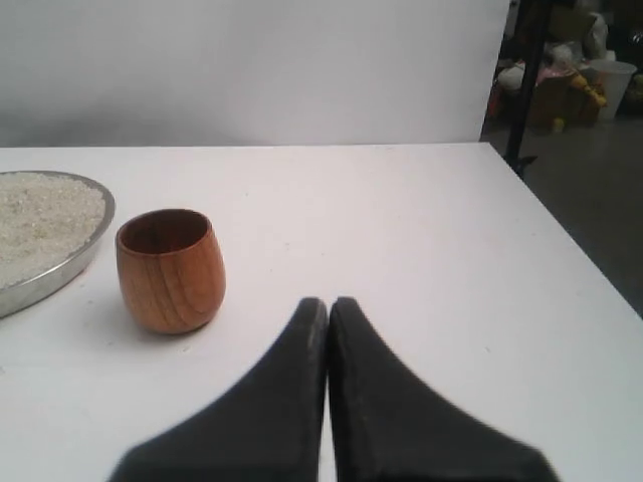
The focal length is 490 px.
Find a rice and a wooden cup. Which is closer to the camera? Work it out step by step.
Rice: at (50, 213), depth ≈ 48.3 cm
Wooden cup: at (168, 255), depth ≈ 33.3 cm
Compare the depths: 33.3 < 48.3
Answer: wooden cup
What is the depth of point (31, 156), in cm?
66.2
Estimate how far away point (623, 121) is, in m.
3.311
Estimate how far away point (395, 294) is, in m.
0.422
